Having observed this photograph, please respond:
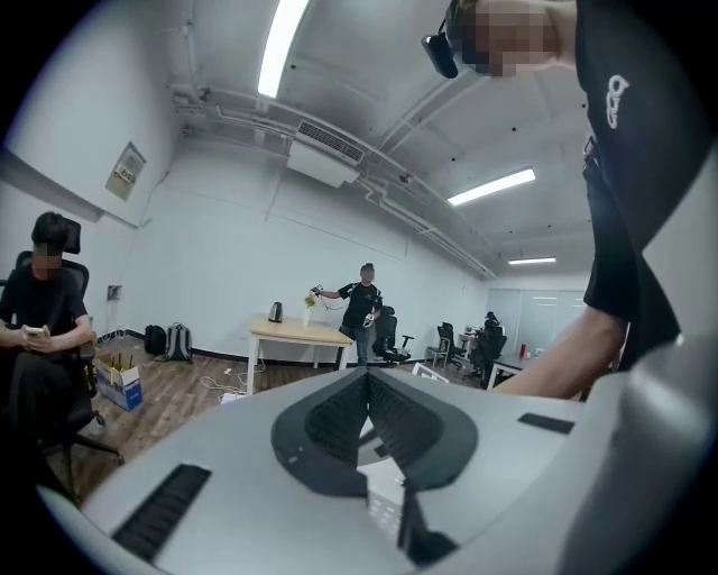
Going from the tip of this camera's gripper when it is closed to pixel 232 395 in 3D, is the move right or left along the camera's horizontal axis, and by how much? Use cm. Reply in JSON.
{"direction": "left", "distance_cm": 43.5}

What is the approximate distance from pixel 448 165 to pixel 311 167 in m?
2.228

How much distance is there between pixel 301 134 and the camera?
1.521 m

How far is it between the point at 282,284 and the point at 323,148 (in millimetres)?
1881

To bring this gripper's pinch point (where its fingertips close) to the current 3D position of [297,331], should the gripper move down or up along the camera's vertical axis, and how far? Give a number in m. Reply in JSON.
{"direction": "down", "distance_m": 0.399}

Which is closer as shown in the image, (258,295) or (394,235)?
(258,295)

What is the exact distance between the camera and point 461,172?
2.383 metres

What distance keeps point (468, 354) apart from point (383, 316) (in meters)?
2.986

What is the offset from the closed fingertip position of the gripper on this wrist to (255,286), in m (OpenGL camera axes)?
(-1.447, 0.045, -1.963)

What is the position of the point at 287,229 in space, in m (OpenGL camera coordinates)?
(-1.073, 0.822, -2.279)

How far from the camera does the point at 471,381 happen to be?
9.052 ft

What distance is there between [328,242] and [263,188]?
4.191ft

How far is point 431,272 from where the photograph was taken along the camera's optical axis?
376.9 cm

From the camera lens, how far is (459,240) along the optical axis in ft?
13.119

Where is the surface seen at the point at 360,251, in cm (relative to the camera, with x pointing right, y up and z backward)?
(-1.9, 60.7, -287.1)

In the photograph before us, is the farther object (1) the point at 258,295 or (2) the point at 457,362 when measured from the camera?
(2) the point at 457,362

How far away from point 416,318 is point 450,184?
280.4cm

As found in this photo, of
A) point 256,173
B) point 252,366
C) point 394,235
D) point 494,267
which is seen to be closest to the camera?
point 252,366

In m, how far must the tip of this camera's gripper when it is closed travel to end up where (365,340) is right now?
2.154

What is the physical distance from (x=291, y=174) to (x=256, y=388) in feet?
9.669

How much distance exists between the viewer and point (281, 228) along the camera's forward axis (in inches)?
87.84

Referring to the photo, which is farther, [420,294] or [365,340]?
[420,294]

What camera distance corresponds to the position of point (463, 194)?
6.328 feet

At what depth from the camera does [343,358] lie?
169.4 cm

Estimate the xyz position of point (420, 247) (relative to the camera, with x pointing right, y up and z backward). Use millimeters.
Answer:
(1291, 858, -3598)

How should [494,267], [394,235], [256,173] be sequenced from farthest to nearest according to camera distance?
[494,267] → [394,235] → [256,173]

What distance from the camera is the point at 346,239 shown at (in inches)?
107.72
